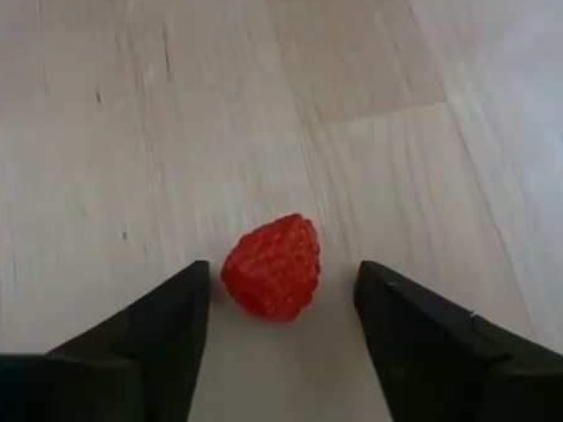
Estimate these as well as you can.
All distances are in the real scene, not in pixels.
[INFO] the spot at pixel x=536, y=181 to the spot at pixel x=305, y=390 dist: 9 centimeters
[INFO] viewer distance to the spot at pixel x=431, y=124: 13 centimeters
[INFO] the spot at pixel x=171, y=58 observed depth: 13 centimeters
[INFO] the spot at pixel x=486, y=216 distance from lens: 12 centimeters
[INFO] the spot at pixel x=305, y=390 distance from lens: 10 centimeters
